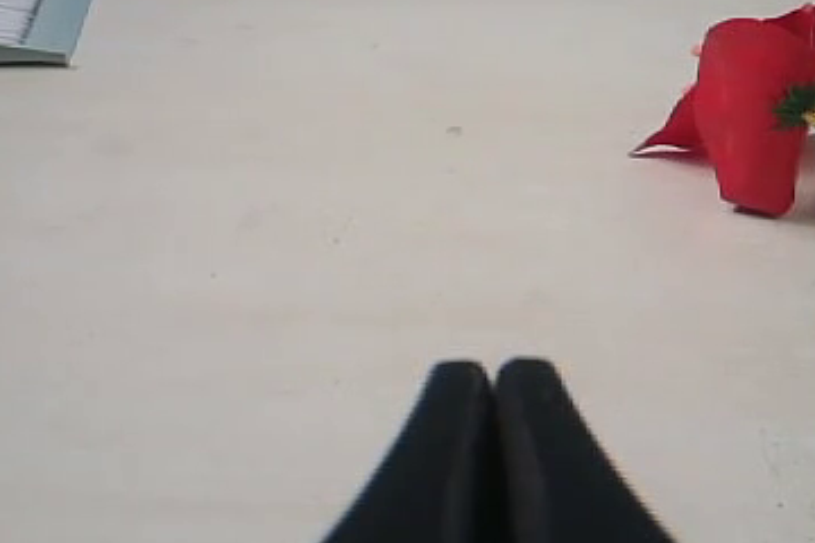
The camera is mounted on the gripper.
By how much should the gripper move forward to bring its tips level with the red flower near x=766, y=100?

It's 31.1 cm.

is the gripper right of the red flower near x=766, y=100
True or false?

False

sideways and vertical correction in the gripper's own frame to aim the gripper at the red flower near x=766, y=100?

It's 11.0 cm right and 6.2 cm down in the gripper's frame.

